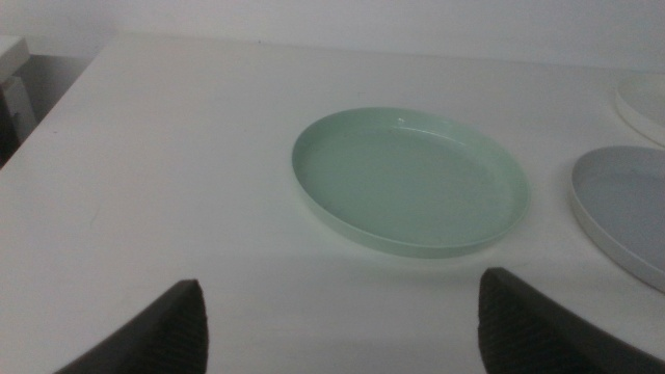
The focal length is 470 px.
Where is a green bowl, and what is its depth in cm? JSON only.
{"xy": [408, 179], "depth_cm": 38.2}
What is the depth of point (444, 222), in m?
0.34
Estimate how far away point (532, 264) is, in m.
0.32
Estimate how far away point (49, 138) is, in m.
0.39
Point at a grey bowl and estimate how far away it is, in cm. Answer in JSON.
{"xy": [623, 208], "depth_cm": 37.8}
